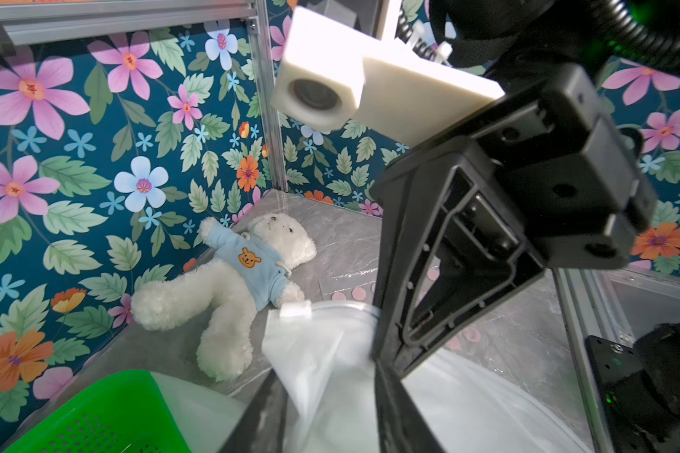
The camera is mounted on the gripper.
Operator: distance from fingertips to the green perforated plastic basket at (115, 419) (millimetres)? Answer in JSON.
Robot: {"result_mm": 365}
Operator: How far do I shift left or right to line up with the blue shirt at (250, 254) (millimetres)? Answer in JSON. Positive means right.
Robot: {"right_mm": -148}
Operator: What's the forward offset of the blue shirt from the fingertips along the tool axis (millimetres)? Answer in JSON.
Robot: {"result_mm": 317}
